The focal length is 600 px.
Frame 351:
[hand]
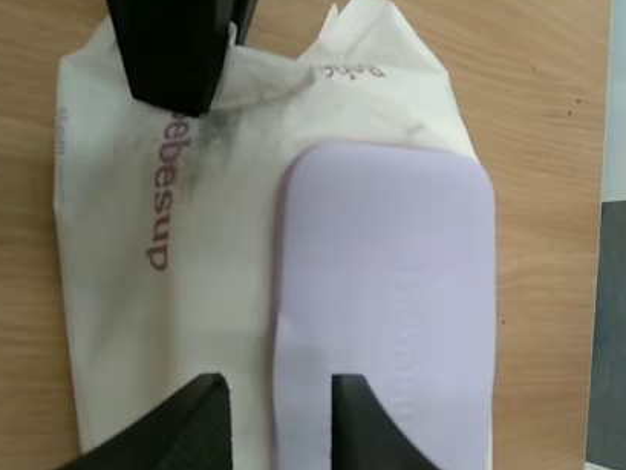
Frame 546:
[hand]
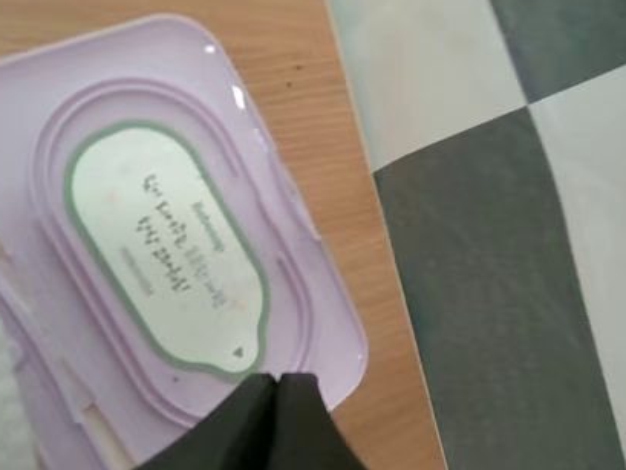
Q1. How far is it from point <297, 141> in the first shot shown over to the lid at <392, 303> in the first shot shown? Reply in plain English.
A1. roughly 4.4cm

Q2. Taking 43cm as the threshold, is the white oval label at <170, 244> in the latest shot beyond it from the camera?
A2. no

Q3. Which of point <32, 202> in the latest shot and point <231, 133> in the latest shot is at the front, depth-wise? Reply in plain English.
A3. Point <32, 202> in the latest shot is nearer.

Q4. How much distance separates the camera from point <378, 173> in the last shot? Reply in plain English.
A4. 29.0cm or so.

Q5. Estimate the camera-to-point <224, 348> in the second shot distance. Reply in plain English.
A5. About 22.1cm.

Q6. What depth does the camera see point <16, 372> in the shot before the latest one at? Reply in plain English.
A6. It's 17.4cm away.

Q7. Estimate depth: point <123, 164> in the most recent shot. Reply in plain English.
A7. About 21.8cm from the camera.

